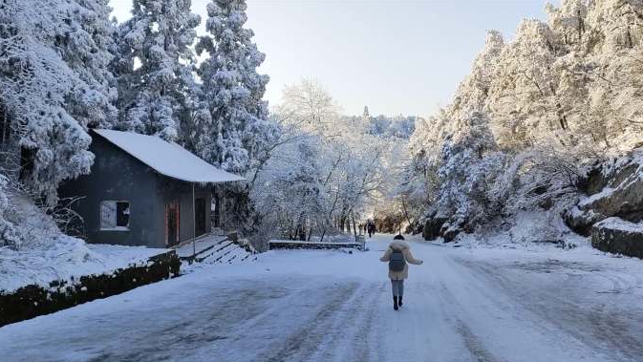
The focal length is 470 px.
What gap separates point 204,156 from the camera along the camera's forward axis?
28.1 m

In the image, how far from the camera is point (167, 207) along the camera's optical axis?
20565 mm

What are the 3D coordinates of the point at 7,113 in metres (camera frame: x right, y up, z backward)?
(-7.84, 1.69, -11.85)

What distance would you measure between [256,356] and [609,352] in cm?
468

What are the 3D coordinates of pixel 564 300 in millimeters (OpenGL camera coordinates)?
(5132, -2526, -9995)

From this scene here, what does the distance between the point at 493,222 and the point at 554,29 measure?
49.1 ft

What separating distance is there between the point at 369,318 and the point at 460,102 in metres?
42.9

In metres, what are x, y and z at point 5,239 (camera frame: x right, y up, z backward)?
(-6.60, -1.22, -9.91)

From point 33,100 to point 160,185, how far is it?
8.19m

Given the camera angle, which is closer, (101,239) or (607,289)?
(607,289)

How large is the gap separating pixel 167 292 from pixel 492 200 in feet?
80.1

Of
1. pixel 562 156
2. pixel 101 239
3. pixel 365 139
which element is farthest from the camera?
pixel 365 139

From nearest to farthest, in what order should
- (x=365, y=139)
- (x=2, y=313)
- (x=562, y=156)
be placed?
1. (x=2, y=313)
2. (x=562, y=156)
3. (x=365, y=139)

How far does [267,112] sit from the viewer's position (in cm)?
3068

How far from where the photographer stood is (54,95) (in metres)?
12.2

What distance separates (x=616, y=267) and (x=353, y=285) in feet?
26.7

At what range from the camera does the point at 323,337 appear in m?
7.20

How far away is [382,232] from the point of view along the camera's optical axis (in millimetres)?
70831

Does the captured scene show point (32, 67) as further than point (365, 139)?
No

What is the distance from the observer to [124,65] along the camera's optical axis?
2763 cm

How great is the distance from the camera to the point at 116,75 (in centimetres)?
2800

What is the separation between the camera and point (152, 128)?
26989 millimetres

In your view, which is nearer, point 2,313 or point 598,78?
point 2,313
